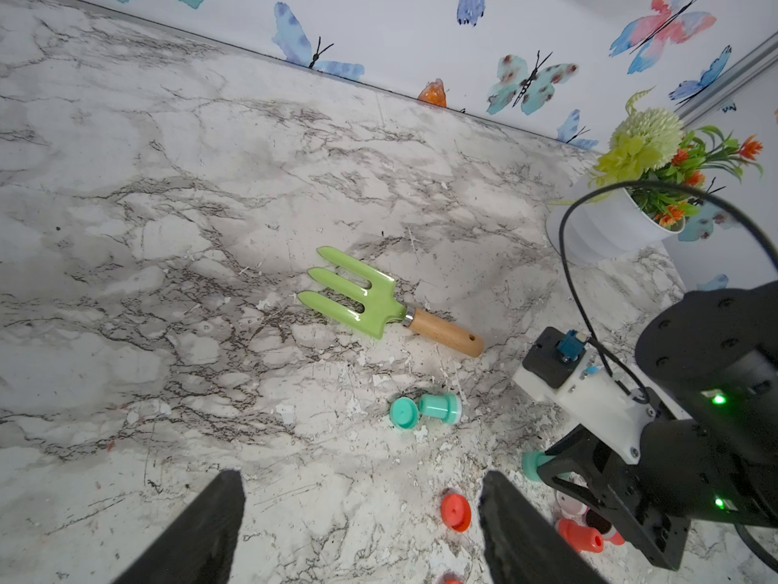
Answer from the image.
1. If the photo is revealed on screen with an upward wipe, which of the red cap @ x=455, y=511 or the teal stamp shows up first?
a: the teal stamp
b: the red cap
b
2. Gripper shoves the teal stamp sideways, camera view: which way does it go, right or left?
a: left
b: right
b
